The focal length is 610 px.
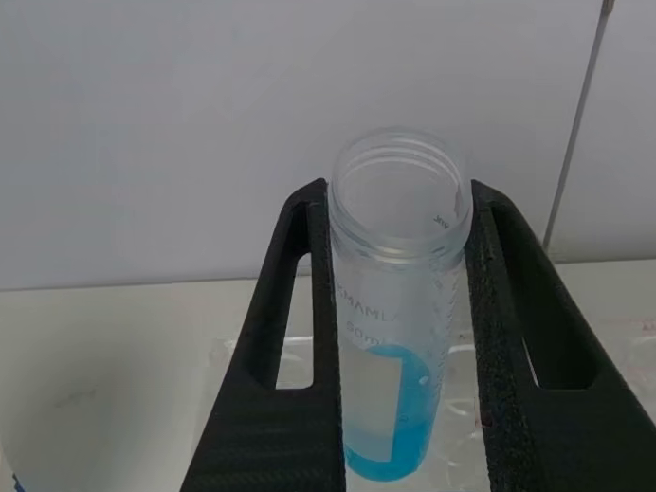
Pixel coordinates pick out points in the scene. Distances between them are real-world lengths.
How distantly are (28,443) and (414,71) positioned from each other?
265 mm

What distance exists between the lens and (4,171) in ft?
1.04

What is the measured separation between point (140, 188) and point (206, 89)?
0.07 m

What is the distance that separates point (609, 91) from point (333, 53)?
139 millimetres

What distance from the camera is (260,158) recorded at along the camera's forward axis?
31.9 cm

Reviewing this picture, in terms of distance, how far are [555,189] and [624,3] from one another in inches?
4.27

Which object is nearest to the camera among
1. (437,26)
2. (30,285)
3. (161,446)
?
(437,26)

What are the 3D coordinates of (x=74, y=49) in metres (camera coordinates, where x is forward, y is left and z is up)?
(0.270, 0.112, 0.087)

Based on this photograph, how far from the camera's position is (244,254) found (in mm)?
371

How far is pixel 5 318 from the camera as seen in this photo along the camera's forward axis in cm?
37.0

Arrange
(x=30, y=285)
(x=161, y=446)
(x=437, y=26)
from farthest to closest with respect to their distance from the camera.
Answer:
(x=30, y=285)
(x=161, y=446)
(x=437, y=26)

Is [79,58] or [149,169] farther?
[149,169]

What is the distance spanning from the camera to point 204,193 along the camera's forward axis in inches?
13.16

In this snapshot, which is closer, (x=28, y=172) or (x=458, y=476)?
(x=458, y=476)

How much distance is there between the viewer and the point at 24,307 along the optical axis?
1.230ft

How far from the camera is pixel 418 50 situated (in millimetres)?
275

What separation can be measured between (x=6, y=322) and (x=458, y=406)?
264mm

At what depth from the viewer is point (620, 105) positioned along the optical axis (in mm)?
301

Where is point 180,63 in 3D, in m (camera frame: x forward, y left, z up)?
(0.276, 0.067, 0.083)

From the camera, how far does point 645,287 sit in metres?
0.36

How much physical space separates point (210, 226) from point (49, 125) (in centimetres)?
9.9

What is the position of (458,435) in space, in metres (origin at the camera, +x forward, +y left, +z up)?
(0.289, -0.061, -0.089)

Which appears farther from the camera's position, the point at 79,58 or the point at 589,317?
the point at 589,317
